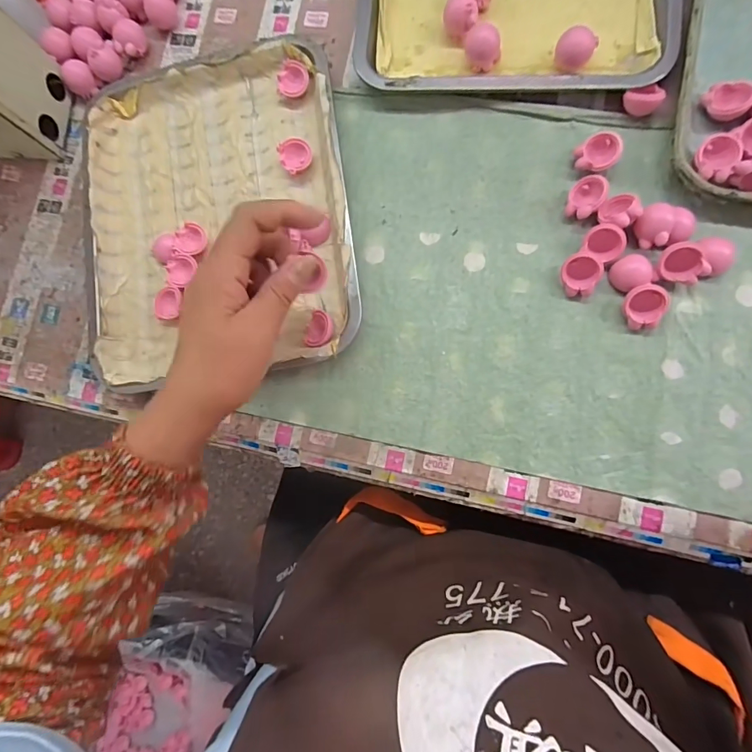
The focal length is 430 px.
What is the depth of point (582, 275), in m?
0.32
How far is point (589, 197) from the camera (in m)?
0.32
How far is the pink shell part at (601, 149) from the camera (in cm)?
33.7
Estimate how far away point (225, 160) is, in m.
0.36
